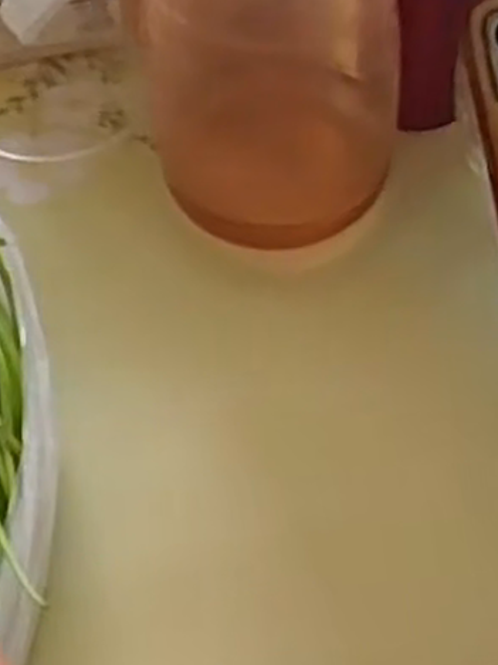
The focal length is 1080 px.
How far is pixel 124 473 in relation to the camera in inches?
20.77

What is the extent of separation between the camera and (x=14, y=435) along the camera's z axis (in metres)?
0.462

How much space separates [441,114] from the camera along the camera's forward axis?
558mm

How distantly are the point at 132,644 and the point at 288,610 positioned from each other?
0.233ft

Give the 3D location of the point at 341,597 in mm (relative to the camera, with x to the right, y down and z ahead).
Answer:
(42, 118, 490)

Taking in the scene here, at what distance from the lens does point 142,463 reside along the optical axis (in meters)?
0.528

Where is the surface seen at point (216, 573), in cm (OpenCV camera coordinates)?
(-1.4, 10.9, 50.1)

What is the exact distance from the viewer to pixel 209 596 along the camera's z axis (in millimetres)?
497

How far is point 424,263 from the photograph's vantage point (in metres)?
0.550

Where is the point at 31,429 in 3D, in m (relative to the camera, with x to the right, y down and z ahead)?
(-0.091, 0.040, 0.462)

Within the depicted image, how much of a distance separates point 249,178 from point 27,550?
24.6 centimetres

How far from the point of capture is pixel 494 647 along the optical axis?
473mm

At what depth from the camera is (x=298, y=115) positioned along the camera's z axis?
22.81 inches

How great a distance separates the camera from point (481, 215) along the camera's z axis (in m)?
0.544
